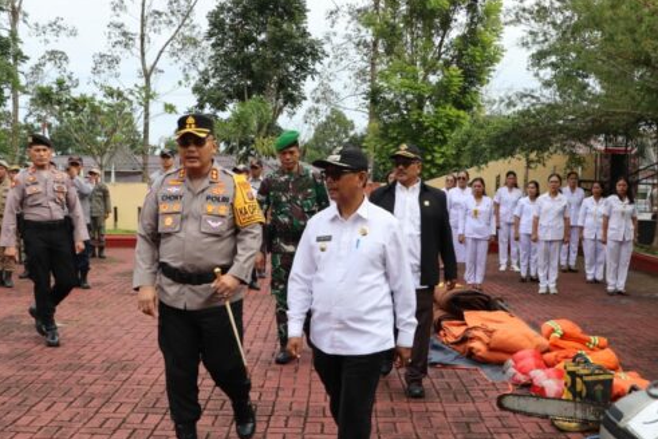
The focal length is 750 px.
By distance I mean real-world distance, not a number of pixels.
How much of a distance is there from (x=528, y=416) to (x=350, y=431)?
2.12 meters

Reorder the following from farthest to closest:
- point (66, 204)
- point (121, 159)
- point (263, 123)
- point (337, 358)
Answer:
point (121, 159) → point (263, 123) → point (66, 204) → point (337, 358)

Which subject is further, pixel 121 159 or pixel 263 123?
pixel 121 159

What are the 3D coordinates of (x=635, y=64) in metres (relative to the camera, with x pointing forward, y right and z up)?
(8.53, 3.46, 1.74)

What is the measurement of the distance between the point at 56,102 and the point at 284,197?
68.5 feet

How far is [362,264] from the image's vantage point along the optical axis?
3589 millimetres

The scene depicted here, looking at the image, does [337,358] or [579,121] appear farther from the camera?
[579,121]

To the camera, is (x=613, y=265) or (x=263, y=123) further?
(x=263, y=123)

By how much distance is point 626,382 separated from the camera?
526 centimetres

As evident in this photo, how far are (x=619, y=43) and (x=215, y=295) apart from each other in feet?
20.2

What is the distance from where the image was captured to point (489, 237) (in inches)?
473

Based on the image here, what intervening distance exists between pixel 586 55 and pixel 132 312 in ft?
23.5

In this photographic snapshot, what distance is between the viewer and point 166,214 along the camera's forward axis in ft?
13.8

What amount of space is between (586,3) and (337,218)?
301 inches

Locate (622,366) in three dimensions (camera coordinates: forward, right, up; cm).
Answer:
(681, 270, -135)

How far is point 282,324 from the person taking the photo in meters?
6.79

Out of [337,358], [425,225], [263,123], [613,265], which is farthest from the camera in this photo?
[263,123]

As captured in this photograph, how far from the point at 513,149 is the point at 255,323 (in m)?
7.83

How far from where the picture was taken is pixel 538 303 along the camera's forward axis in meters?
10.7

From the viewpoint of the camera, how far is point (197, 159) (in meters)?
4.20

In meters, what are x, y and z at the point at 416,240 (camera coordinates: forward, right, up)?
(5.69, 0.66, -0.16)

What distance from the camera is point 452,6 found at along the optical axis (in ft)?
55.0

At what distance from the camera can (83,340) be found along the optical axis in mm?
7641
